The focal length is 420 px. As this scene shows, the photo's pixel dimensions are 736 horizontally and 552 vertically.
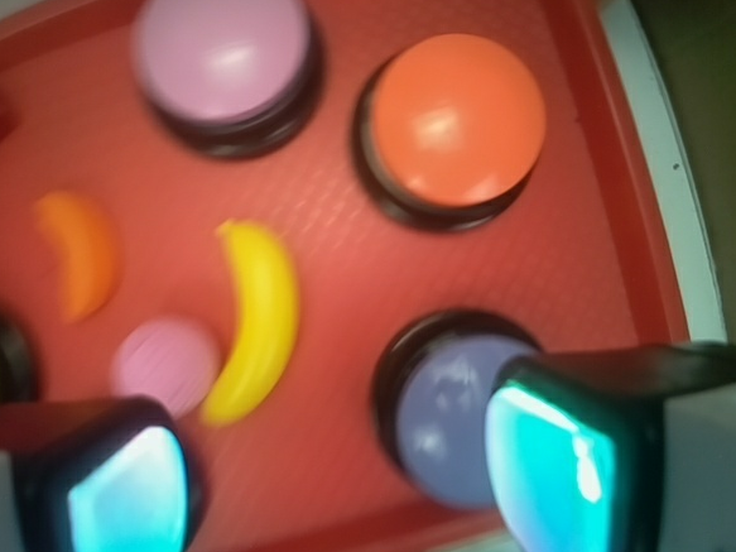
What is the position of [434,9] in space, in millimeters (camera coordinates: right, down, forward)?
(33, -129, 198)

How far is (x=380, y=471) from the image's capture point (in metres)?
0.199

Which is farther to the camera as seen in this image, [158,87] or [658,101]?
[658,101]

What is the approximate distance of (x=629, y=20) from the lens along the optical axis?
207 millimetres

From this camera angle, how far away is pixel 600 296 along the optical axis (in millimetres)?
208

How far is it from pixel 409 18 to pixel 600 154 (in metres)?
0.112

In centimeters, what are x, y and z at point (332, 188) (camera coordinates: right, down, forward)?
(-1.6, -4.1, 19.4)

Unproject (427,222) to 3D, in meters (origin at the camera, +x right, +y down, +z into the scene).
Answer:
(0.027, -0.024, 0.188)

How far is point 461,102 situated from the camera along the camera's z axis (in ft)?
0.538

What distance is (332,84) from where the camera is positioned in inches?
7.63

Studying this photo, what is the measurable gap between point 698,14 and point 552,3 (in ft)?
0.221

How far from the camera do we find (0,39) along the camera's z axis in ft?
0.553

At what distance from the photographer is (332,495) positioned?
0.197m

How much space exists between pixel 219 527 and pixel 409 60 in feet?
0.747

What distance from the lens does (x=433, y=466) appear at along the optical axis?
0.167 meters

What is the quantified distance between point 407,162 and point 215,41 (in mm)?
93

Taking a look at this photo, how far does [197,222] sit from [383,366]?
109mm

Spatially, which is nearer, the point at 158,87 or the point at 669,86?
the point at 158,87

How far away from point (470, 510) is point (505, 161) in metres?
0.157

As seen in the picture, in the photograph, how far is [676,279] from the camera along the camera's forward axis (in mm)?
194
